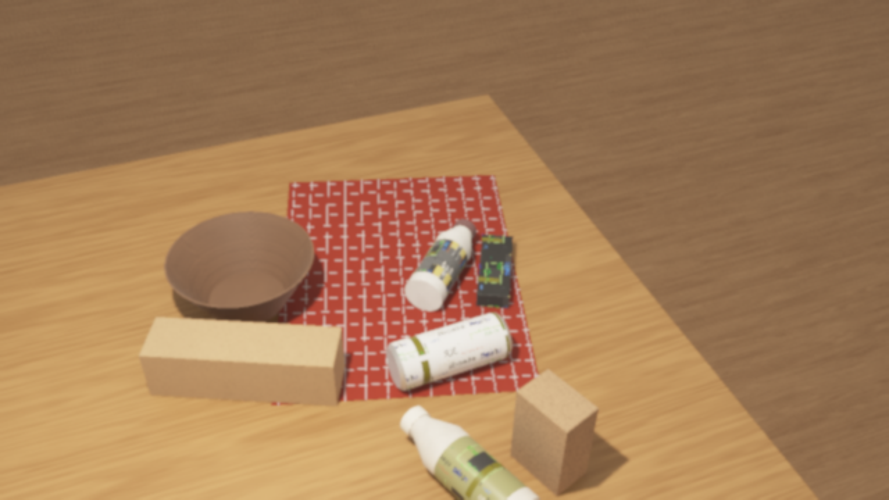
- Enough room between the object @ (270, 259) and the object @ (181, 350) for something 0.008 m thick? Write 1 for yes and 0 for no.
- 1
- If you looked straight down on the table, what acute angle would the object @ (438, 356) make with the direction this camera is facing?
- 66 deg
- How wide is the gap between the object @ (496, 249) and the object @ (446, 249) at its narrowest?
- 0.008 m
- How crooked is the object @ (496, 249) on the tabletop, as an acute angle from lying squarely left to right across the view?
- 85 deg
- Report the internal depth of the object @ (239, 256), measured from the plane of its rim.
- 0.067 m
